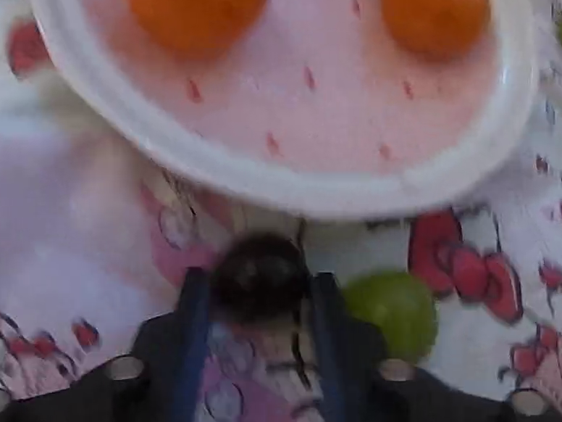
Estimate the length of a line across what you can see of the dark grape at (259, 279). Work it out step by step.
Physical size ~ 2.7 cm
Edges: (259, 231), (259, 327)
Size in pixels = 327 - 231 = 96 px
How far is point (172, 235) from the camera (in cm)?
12.0
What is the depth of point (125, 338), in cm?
10.8
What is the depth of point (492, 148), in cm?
13.6
